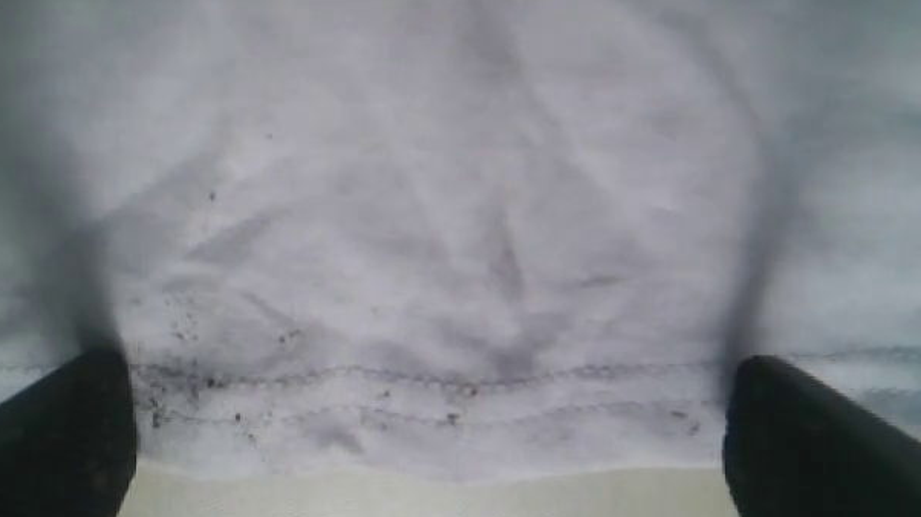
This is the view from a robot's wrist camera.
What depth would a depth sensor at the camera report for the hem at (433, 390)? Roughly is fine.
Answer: Around 0.12 m
